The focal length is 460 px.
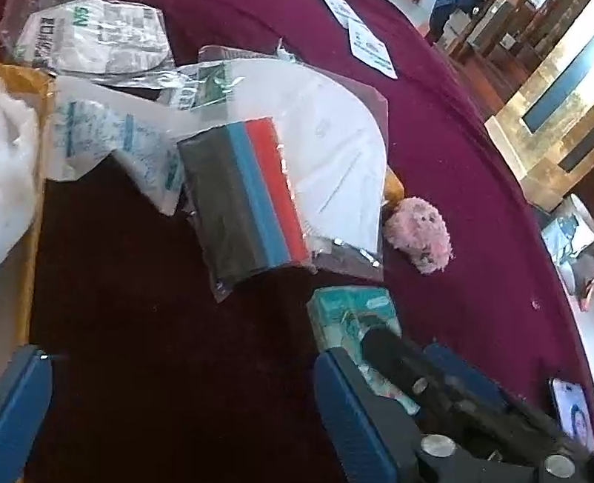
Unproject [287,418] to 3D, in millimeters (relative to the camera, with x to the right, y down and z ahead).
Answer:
(-1, 86, 212)

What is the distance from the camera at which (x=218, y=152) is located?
23.2 centimetres

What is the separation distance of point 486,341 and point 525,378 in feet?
0.20

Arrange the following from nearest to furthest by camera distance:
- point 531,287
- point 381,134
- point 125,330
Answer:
point 125,330 → point 381,134 → point 531,287

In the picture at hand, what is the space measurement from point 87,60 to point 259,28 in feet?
0.75

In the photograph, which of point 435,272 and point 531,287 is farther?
point 531,287

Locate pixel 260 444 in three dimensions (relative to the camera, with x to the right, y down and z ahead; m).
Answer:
(-0.013, 0.094, 0.196)

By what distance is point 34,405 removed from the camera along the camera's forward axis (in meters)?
0.09

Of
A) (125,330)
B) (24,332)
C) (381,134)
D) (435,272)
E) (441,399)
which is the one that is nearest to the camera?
(24,332)

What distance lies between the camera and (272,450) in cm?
19.8

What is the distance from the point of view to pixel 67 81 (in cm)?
22.2

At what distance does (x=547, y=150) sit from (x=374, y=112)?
6.913ft

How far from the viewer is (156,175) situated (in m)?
0.23

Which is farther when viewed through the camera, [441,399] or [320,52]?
[320,52]

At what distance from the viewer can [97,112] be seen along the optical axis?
0.22 m

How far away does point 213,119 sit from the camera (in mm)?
267

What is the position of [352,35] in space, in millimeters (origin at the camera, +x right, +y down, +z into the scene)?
(89, -278, 582)

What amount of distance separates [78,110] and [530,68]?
3642mm

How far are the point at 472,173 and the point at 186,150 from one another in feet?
1.28

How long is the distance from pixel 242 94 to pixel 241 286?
0.12m

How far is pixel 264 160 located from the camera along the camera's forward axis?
0.776ft

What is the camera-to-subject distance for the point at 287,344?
0.776 ft

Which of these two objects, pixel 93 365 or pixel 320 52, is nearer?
pixel 93 365
